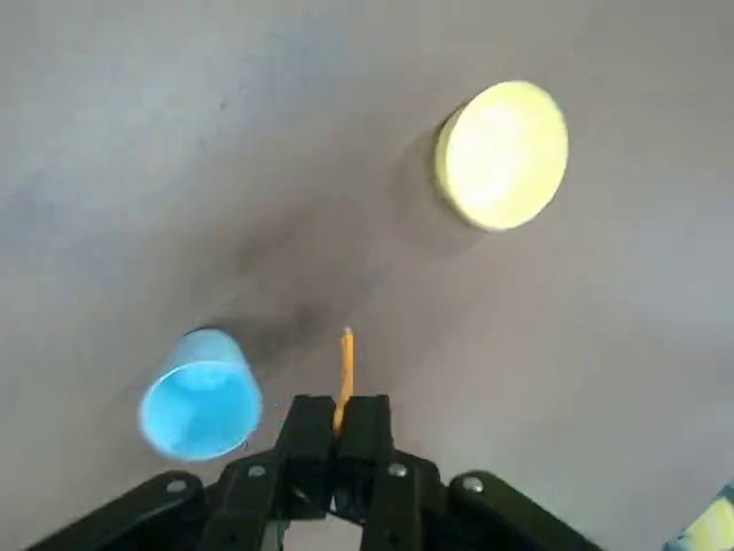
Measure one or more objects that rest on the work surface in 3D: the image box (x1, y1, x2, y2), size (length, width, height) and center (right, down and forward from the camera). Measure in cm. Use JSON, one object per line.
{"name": "blue cup", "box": [139, 328, 261, 461], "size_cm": [7.6, 7.2, 7.9], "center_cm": [-12.7, 8.5, 34.2]}
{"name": "yellow cup", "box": [436, 82, 568, 230], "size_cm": [12.1, 11.5, 4.6], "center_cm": [11.2, -10.2, 39.3]}

